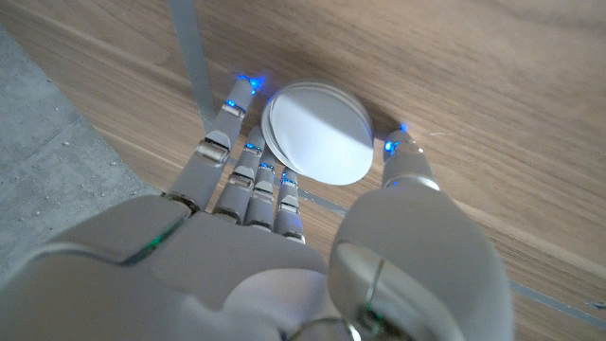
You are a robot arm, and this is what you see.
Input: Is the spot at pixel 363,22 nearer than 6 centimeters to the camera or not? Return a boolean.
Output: False
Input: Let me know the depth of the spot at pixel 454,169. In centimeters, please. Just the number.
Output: 13.1
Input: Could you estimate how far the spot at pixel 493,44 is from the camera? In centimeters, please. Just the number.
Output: 8.2
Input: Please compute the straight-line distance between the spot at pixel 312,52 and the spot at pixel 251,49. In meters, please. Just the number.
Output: 0.042
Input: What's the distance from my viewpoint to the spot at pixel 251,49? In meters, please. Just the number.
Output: 0.131
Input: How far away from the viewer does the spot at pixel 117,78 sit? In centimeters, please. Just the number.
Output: 23.0
